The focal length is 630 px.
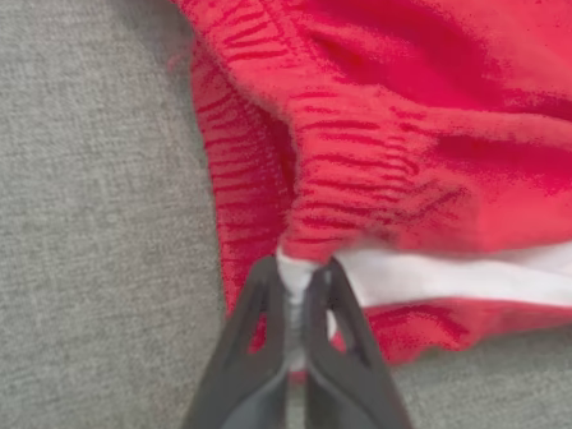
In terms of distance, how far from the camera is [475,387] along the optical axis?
0.483 ft

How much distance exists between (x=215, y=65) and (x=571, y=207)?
0.312ft

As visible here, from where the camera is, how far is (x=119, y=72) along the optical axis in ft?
0.484

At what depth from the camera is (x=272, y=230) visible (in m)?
0.137

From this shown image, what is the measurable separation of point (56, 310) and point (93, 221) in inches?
0.80

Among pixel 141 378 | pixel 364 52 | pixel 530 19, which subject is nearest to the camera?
pixel 141 378

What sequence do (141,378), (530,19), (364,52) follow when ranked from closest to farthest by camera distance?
(141,378)
(364,52)
(530,19)

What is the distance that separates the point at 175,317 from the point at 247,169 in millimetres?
37

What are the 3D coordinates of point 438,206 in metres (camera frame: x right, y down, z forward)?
(0.034, -0.002, 0.140)

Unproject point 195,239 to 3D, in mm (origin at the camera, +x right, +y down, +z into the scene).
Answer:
(-20, 5, 137)

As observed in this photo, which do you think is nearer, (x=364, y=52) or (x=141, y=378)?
(x=141, y=378)

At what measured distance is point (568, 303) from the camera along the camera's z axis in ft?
0.498

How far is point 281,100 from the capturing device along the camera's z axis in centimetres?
12.9

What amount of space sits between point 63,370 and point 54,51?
7.3 centimetres

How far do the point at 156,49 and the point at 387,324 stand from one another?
8.6cm

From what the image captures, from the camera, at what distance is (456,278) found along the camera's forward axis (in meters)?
0.144

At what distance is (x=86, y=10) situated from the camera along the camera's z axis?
152 millimetres

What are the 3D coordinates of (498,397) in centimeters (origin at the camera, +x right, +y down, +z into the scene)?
(5.0, 4.4, 14.8)

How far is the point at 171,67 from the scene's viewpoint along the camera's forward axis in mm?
152

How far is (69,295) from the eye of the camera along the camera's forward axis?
124 millimetres

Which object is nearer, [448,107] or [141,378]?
[141,378]

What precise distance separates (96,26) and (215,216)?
2.18 inches
